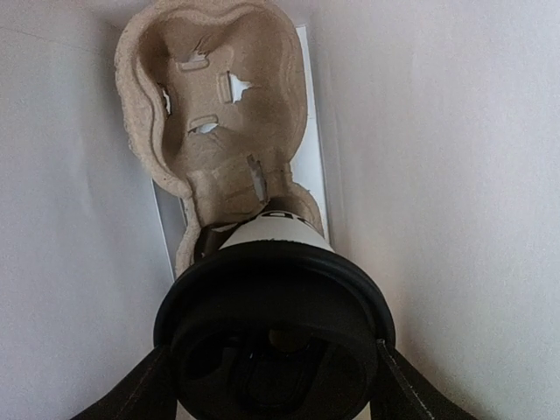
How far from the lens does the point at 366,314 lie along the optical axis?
0.089 metres

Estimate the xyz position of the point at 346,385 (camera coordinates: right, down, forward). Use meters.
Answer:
(0.023, 0.054, 0.080)

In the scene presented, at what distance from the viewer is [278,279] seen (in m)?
0.084

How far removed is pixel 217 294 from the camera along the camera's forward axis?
8.3 centimetres

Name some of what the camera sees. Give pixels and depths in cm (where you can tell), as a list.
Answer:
- takeout coffee (276, 280): 8.4 cm
- carrier (210, 52)
- bag (455, 175)

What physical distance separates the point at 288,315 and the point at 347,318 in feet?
0.059

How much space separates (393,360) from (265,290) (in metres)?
0.044

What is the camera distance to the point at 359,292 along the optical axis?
90 mm

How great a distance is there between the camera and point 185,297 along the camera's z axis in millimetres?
90

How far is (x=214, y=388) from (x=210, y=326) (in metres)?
0.026

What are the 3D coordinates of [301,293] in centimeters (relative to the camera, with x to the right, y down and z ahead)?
(0.8, 2.3, 8.0)

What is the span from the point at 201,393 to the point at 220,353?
0.017m

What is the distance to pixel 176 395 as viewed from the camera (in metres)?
0.082

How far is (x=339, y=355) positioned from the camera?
79 millimetres

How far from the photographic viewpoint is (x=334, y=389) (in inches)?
3.17
